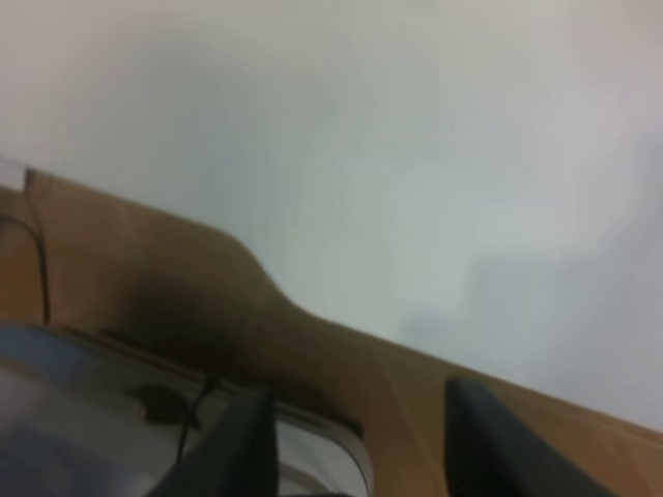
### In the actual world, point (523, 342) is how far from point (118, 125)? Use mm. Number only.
231

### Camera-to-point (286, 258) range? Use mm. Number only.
314

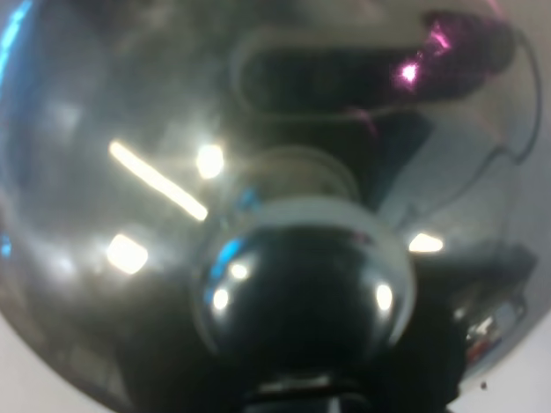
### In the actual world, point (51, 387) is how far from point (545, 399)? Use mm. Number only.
200

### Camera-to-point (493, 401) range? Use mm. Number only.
222

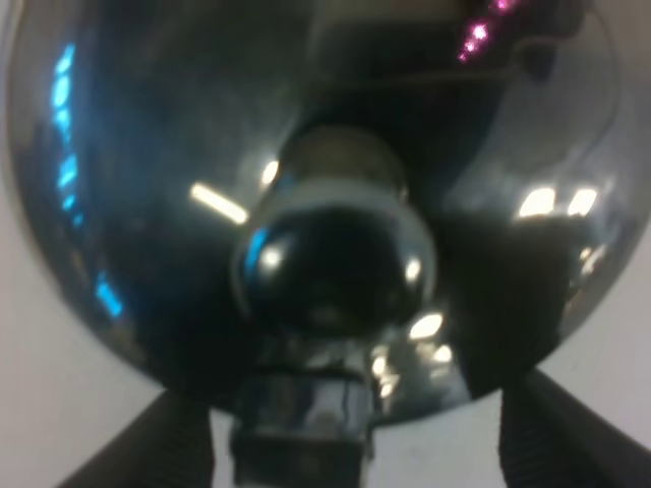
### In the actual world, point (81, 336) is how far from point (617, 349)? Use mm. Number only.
155

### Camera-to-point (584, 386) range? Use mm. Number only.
185

